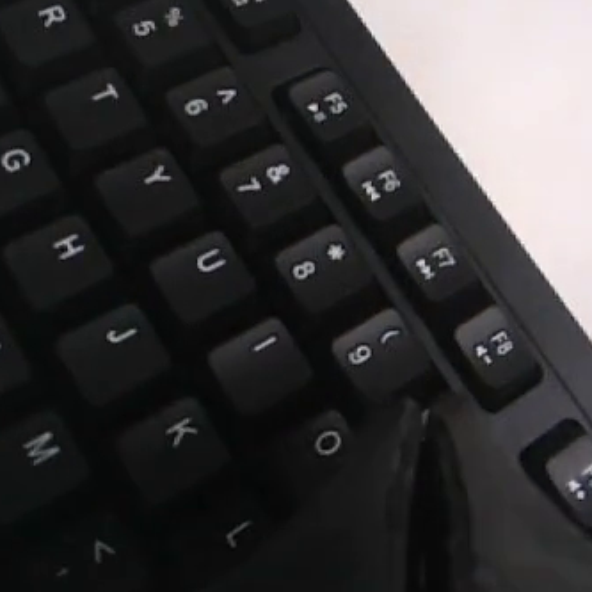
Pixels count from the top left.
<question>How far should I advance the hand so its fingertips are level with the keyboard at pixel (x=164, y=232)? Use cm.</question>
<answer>I'd say 5 cm.</answer>
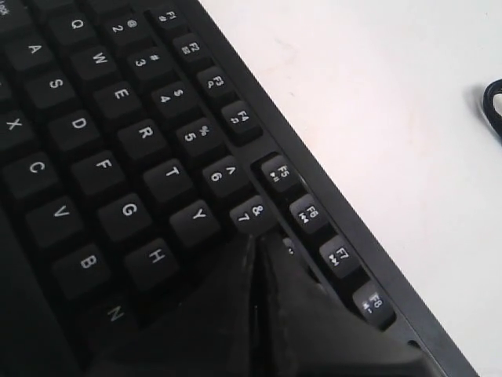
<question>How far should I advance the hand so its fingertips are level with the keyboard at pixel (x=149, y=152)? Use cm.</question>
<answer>I'd say 4 cm.</answer>
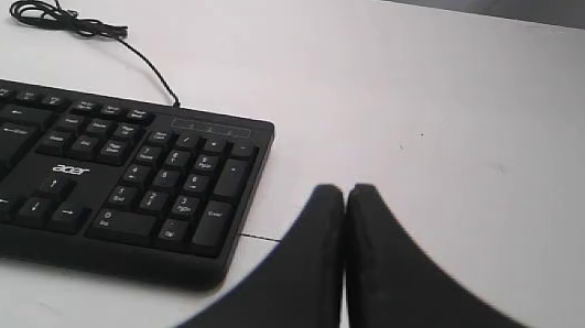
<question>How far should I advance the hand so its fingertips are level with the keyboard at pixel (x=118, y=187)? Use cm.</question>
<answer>I'd say 19 cm.</answer>
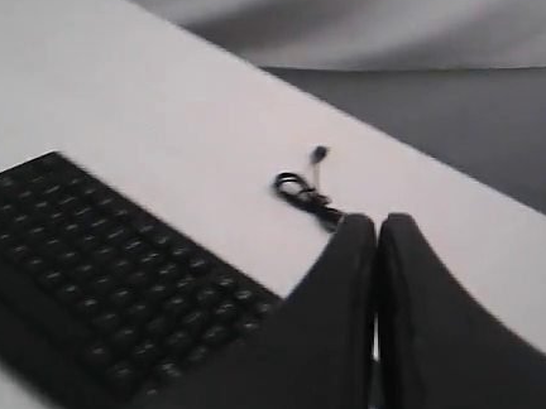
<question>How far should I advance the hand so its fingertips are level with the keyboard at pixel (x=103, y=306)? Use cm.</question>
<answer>I'd say 26 cm.</answer>
